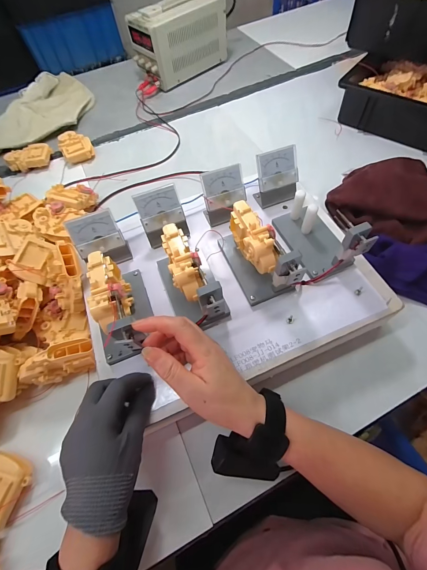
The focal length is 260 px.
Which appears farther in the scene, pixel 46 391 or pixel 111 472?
pixel 46 391

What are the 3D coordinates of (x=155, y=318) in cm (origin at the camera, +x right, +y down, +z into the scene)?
(-5.8, 3.3, 26.6)

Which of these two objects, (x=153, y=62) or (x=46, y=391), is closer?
(x=46, y=391)

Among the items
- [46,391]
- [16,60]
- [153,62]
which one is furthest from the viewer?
[16,60]

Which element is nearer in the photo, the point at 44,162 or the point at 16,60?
the point at 44,162

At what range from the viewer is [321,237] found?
39.8 cm

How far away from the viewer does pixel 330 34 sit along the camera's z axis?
81.8cm

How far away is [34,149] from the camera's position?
628mm

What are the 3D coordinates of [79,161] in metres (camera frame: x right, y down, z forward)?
(-0.314, -0.290, 0.623)

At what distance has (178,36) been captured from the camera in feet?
2.283

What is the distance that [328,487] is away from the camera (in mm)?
267

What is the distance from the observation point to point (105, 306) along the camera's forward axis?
28.6cm

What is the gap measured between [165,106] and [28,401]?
75.9cm

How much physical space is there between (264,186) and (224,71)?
2.114 ft

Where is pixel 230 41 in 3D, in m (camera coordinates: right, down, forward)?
(0.059, -0.820, 0.876)

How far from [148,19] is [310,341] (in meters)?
0.860

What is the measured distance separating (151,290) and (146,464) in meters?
0.222

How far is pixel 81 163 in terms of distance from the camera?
639mm

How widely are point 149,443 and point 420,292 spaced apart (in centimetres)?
45.4

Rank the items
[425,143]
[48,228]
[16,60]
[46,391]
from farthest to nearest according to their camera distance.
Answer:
[16,60] → [425,143] → [48,228] → [46,391]

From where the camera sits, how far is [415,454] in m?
0.562

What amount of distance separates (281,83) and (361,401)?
32.68 inches

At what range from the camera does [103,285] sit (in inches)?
11.96
